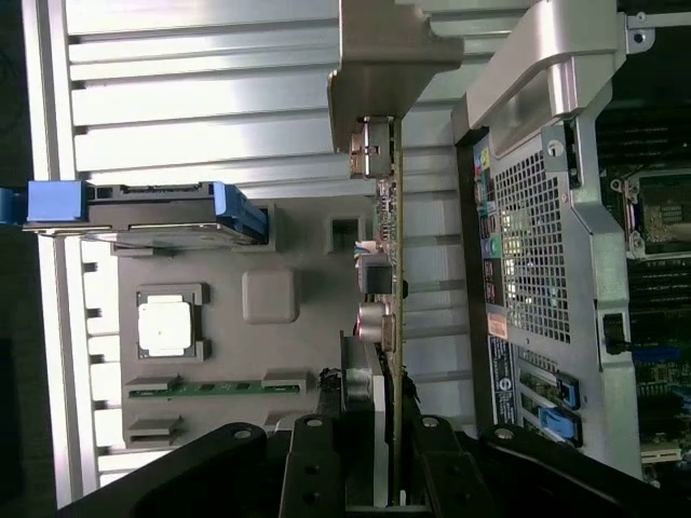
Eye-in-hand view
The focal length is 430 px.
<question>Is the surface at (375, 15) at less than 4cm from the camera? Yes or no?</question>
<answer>No.</answer>
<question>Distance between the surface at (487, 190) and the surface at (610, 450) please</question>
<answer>19.7cm.</answer>
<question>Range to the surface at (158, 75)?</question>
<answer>37.2cm.</answer>
